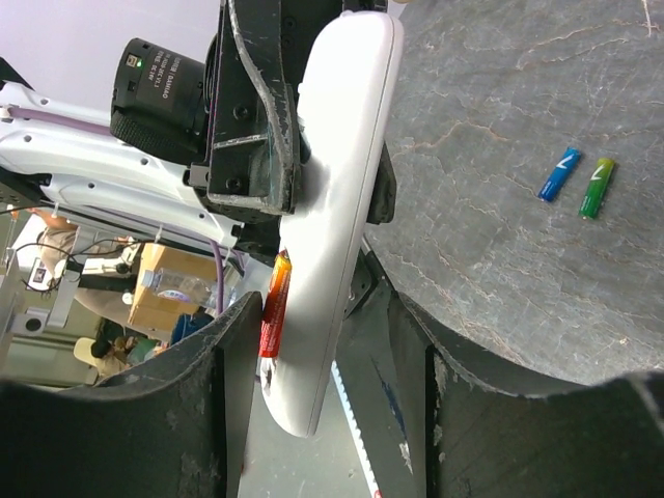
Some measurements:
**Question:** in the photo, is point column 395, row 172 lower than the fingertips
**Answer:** No.

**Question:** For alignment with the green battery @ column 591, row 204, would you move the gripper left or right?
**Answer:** Right.

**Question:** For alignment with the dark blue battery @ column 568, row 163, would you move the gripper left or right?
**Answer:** Right.

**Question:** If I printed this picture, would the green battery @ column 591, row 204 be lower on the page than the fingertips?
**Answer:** No.

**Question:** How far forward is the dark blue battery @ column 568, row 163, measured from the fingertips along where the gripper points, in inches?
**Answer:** 6.2 in.

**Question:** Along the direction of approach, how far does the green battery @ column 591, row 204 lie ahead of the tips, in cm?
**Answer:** 11.7 cm.

